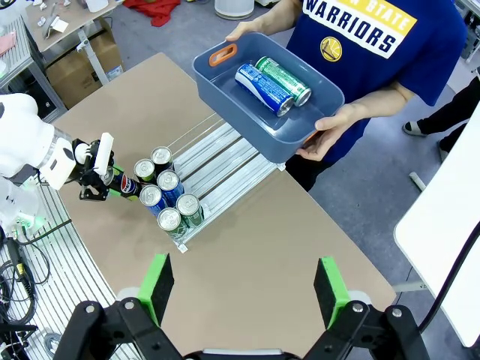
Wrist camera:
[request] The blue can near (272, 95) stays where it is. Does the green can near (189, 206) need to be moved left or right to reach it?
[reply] Right.
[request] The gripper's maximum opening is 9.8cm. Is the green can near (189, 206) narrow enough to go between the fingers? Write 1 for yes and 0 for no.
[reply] 1
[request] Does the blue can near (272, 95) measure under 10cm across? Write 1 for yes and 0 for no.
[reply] 1
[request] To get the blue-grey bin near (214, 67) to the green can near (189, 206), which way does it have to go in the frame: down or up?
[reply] Down.
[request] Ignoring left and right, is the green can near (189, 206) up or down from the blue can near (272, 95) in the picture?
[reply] Down.
